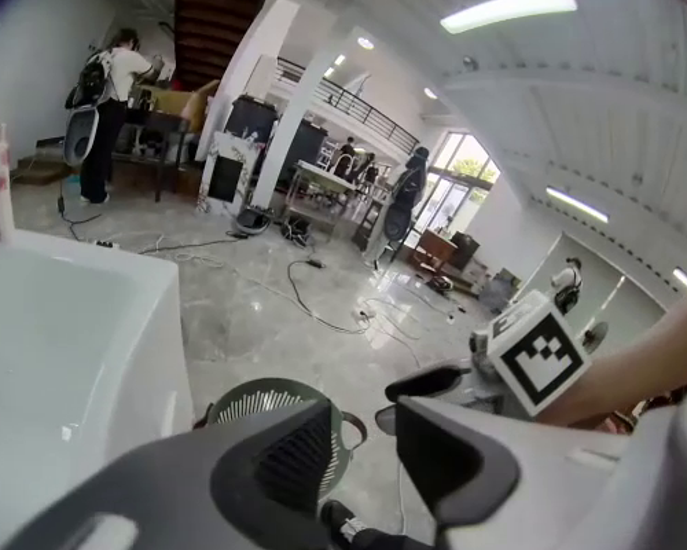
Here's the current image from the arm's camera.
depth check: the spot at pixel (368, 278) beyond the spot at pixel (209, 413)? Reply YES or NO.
YES

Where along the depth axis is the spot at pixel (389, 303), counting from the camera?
1.95 metres

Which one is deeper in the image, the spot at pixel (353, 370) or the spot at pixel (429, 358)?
The spot at pixel (429, 358)

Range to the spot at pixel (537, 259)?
3.75 metres

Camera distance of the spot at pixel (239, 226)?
1.78 metres

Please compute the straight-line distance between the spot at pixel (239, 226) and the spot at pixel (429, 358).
1.96 metres

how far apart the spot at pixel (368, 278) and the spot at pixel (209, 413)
2.01 metres

